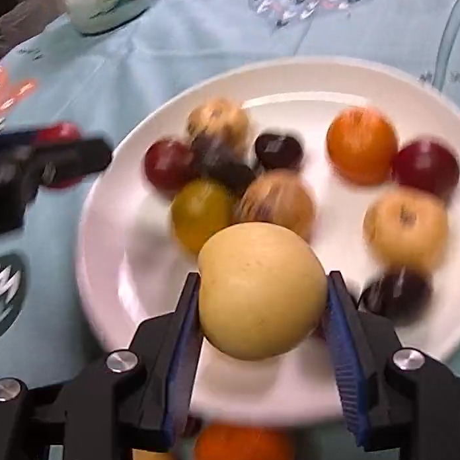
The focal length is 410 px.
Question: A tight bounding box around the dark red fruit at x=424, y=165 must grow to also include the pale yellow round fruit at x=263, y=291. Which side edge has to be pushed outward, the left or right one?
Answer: left

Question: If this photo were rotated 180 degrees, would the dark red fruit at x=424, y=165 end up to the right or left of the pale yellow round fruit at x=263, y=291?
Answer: left

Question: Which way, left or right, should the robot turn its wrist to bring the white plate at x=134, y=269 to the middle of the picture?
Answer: left

